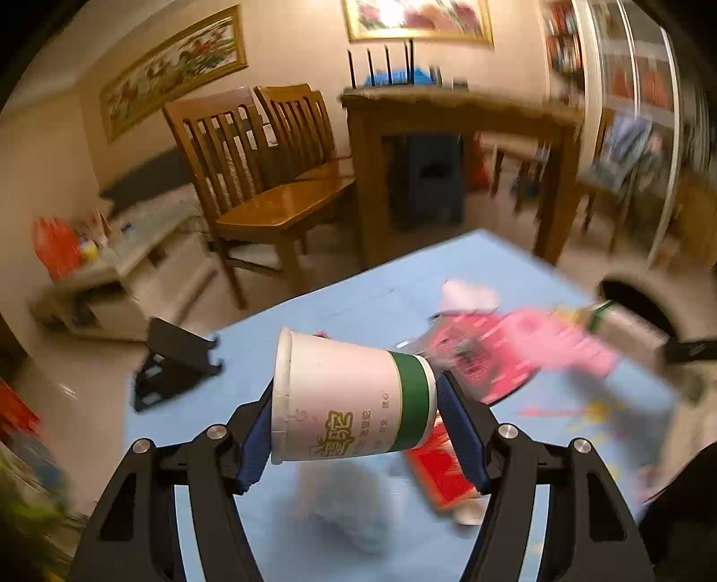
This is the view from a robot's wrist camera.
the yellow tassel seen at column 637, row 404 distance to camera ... not in this picture
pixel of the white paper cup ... column 340, row 380
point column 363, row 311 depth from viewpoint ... 0.342 m
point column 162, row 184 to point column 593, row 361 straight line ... 2.966 m
